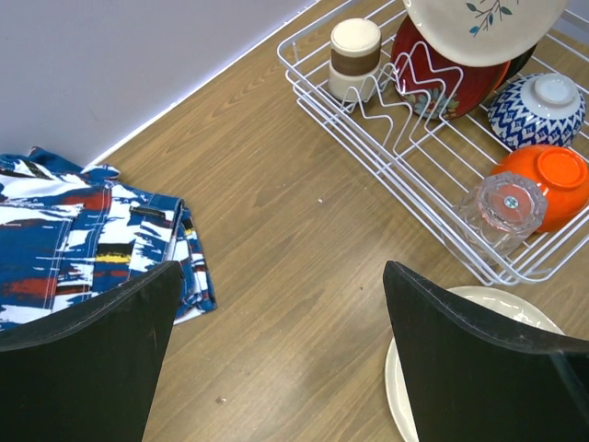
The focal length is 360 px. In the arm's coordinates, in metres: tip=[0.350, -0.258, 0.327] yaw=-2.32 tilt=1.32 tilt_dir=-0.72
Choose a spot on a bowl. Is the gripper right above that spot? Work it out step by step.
Bowl: at (557, 168)
Spot straight below the gripper: (315, 353)
Offset right in the image ≈ 0.278 m
Offset up in the image ≈ 0.184 m
Image right, in the arm's axes = (cos(yaw), sin(yaw)) = (cos(-2.32), sin(-2.32)) = (-0.681, -0.732)
Image up, in the arm's axes = (-sin(yaw), cos(yaw)) = (0.732, -0.681)
Move = offset right · image right + offset up · image up = 0.278 · (-0.681, -0.732) + 0.184 · (0.732, -0.681) = (-0.055, -0.329) m
Goal = tip + move = (0.350, -0.258) + (-0.055, -0.329) = (0.295, -0.587) m
Distance to move = √((-0.055)² + (-0.329)²) = 0.334 m
Lined up (within 0.02 m)? 0.334 ≥ 0.02, so no
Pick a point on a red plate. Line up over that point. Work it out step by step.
Red plate: at (479, 80)
Spot straight below the gripper: (315, 353)
Offset right in the image ≈ 0.220 m
Offset up in the image ≈ 0.315 m
Image right, in the arm's axes = (cos(yaw), sin(yaw)) = (cos(-2.32), sin(-2.32)) = (-0.681, -0.732)
Image up, in the arm's axes = (-sin(yaw), cos(yaw)) = (0.732, -0.681)
Move = offset right · image right + offset up · image up = 0.220 · (-0.681, -0.732) + 0.315 · (0.732, -0.681) = (0.081, -0.376) m
Goal = tip + move = (0.350, -0.258) + (0.081, -0.376) = (0.431, -0.634) m
Distance to move = √(0.081² + (-0.376)²) = 0.385 m
Lined up before the move (within 0.02 m)? 0.385 ≥ 0.02, so no
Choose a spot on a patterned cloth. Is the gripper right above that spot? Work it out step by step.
Patterned cloth: at (80, 232)
Spot straight below the gripper: (315, 353)
Offset right in the image ≈ -0.292 m
Offset up in the image ≈ 0.139 m
Image right, in the arm's axes = (cos(yaw), sin(yaw)) = (cos(-2.32), sin(-2.32)) = (-0.681, -0.732)
Image up, in the arm's axes = (-sin(yaw), cos(yaw)) = (0.732, -0.681)
Move = offset right · image right + offset up · image up = -0.292 · (-0.681, -0.732) + 0.139 · (0.732, -0.681) = (0.301, 0.119) m
Goal = tip + move = (0.350, -0.258) + (0.301, 0.119) = (0.651, -0.139) m
Distance to move = √(0.301² + 0.119²) = 0.324 m
Lined up (within 0.02 m)? 0.324 ≥ 0.02, so no
